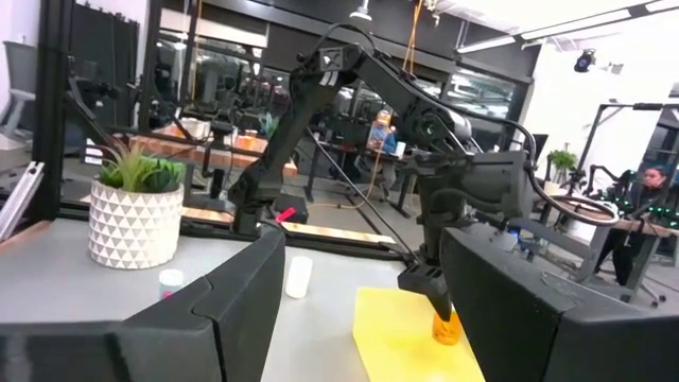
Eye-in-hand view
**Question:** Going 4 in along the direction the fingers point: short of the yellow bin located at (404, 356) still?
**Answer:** yes

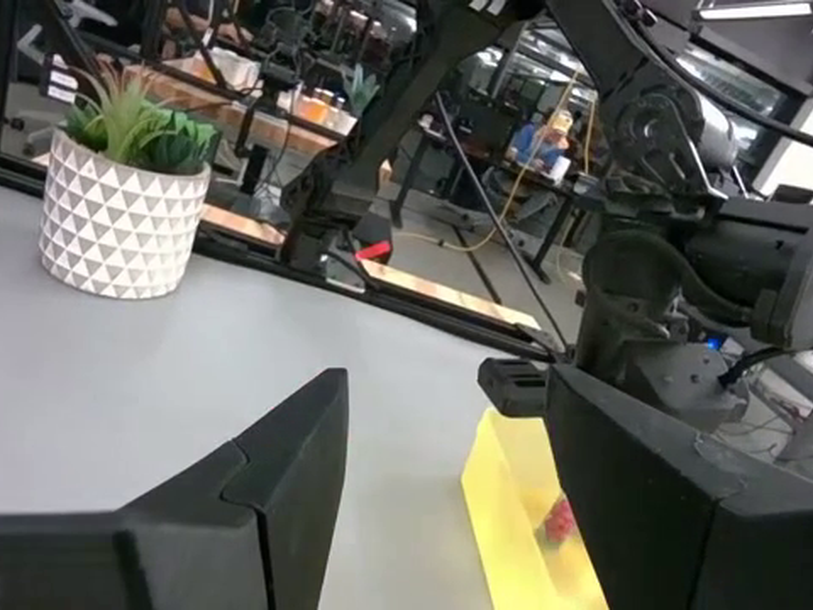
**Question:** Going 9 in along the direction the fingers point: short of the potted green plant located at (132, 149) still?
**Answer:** yes

